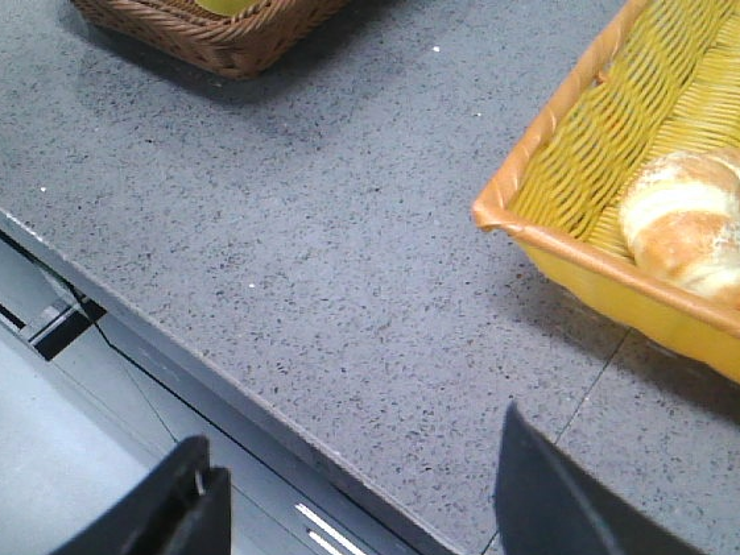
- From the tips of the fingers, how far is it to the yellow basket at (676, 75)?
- Around 0.404 m, I'd say.
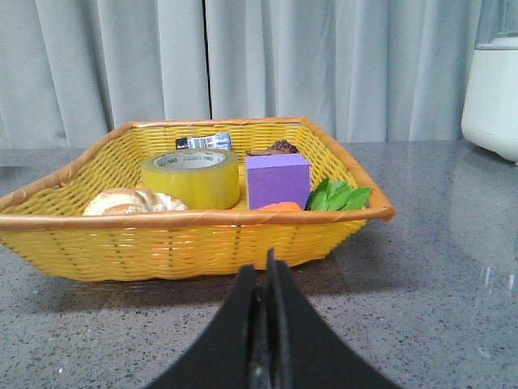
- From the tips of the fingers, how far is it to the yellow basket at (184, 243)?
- Around 0.166 m, I'd say.
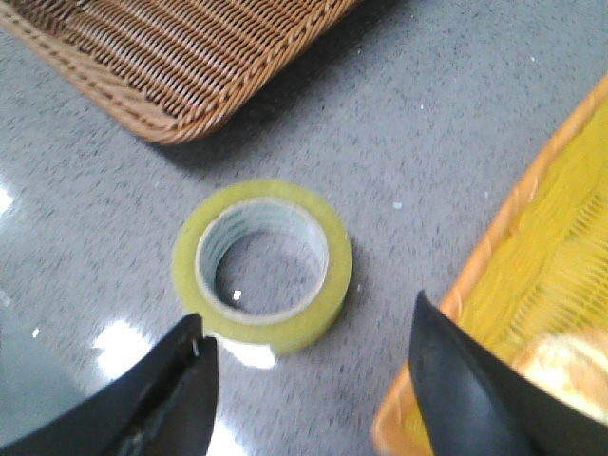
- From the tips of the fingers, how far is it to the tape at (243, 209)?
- Around 0.197 m, I'd say.
